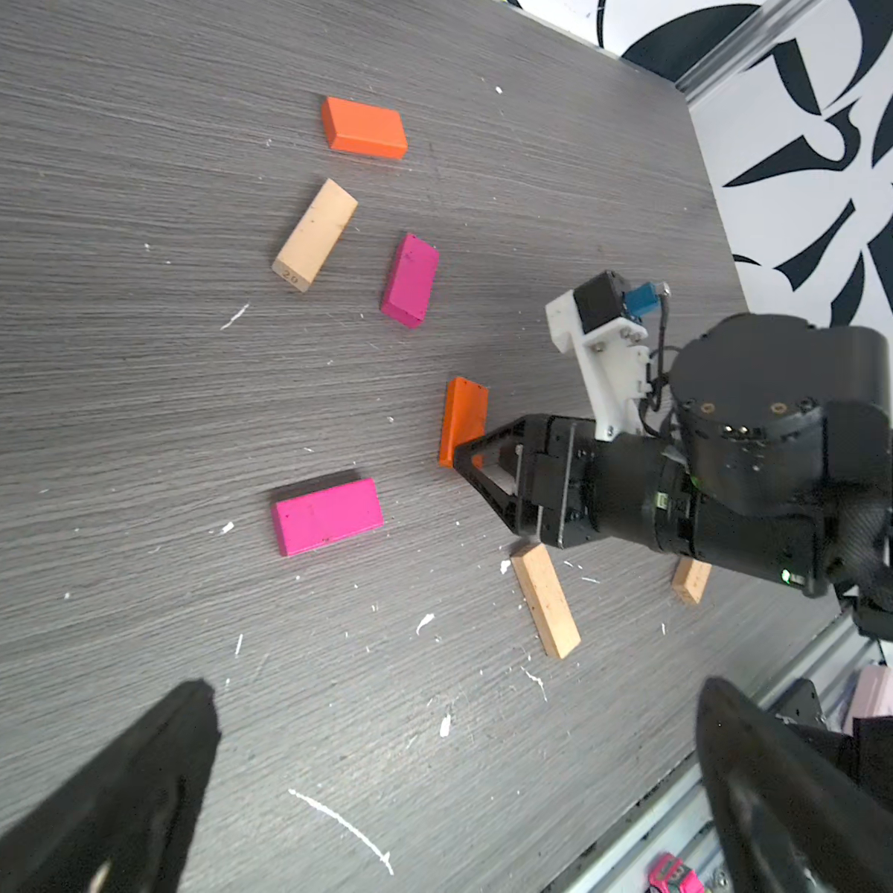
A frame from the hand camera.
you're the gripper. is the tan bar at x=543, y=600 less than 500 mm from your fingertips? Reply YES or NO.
YES.
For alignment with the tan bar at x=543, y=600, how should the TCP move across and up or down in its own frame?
73 mm right; 178 mm down.
